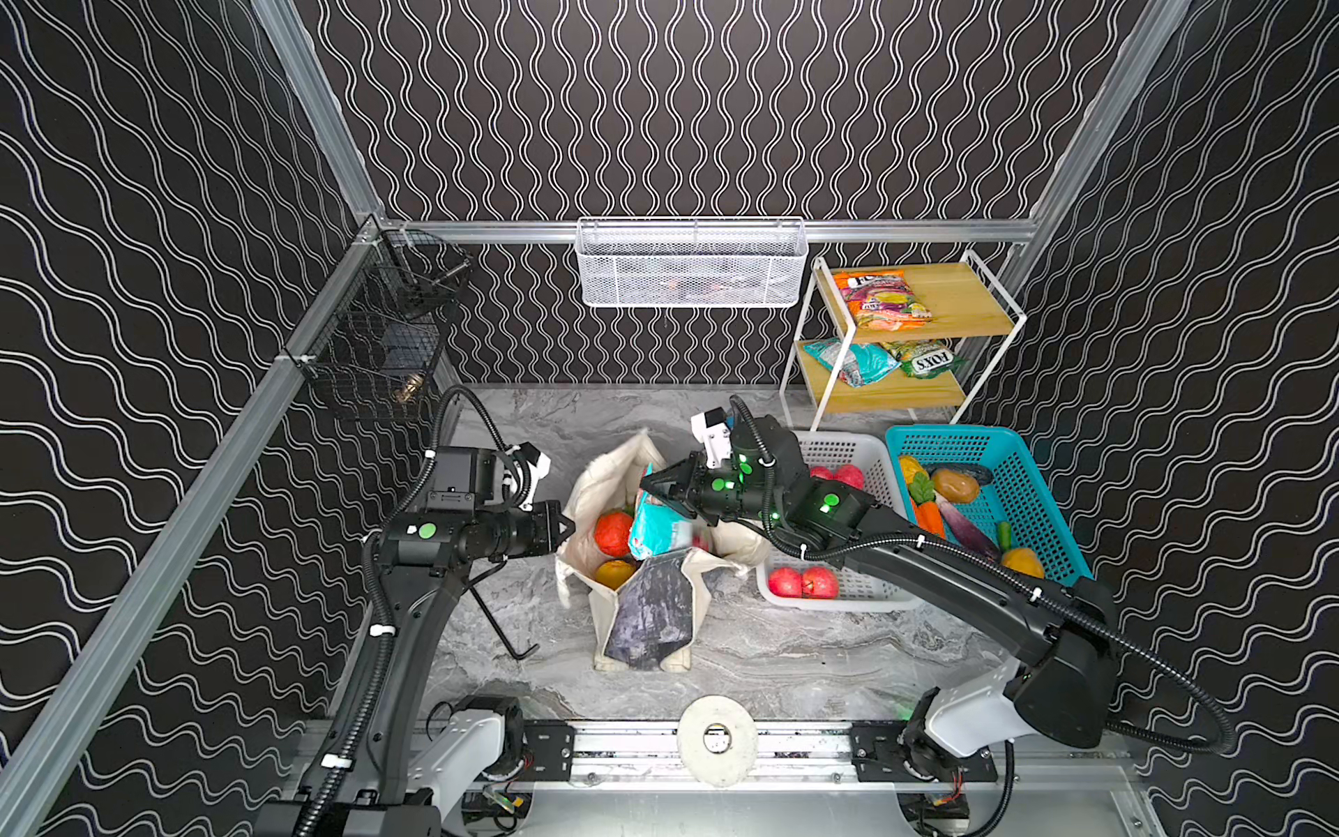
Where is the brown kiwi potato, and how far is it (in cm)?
(962, 490), 100.3 cm
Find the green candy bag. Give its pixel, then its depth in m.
(926, 358), 1.022 m
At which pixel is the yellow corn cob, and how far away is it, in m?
(911, 466), 1.024 m
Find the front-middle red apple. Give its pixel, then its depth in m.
(819, 582), 0.864 m
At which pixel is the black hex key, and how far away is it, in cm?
(517, 656), 85.0 cm
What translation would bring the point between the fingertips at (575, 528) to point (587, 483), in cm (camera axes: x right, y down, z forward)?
1.3, -6.1, 2.9
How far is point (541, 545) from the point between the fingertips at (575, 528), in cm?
10.6
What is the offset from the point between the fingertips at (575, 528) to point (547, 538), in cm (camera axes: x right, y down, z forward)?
-1.3, -0.6, -10.9
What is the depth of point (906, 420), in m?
1.18
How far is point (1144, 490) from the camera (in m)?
0.73
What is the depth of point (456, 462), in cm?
55.8
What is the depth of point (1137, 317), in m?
0.74
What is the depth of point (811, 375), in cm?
102.7
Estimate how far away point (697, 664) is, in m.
0.84
